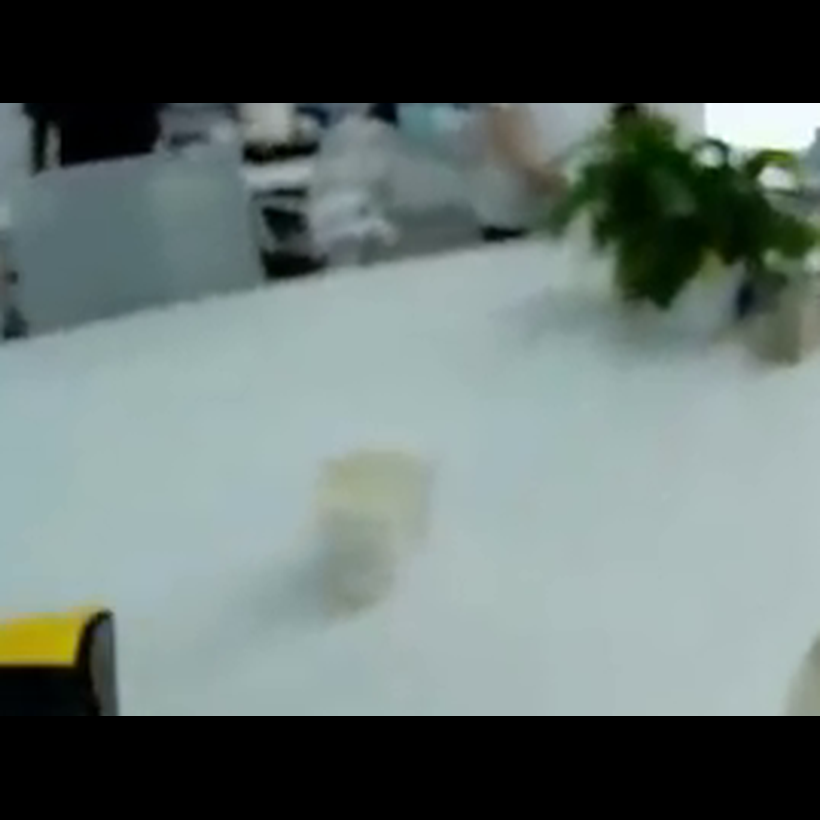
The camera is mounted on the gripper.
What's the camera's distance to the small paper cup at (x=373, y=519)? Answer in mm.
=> about 374 millimetres
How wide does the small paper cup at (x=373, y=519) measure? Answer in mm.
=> about 69 millimetres
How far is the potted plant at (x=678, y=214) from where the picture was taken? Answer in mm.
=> about 741 millimetres
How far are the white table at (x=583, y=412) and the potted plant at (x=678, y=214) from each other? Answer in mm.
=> about 268 millimetres
